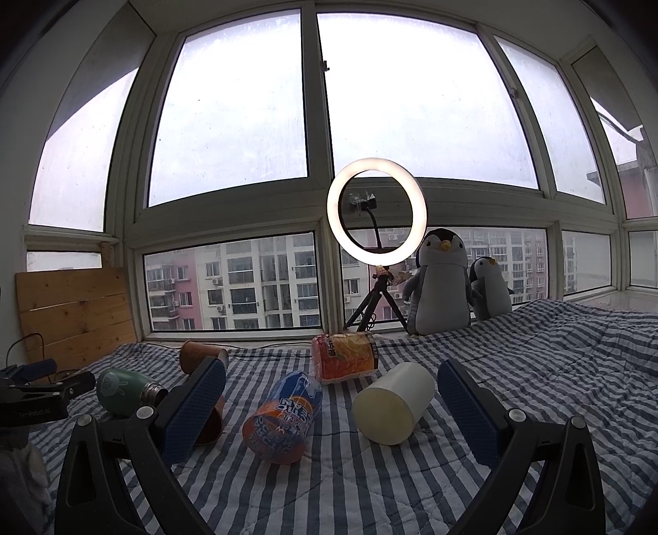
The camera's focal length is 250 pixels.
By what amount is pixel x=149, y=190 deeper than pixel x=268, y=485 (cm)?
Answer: 50.9
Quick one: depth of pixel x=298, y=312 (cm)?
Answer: 76.6
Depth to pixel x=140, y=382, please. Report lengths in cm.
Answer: 26.0
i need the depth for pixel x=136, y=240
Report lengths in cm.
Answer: 67.6
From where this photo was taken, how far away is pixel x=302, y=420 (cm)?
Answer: 23.1
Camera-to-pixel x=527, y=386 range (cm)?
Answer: 27.2
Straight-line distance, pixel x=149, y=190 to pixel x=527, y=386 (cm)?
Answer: 113.7
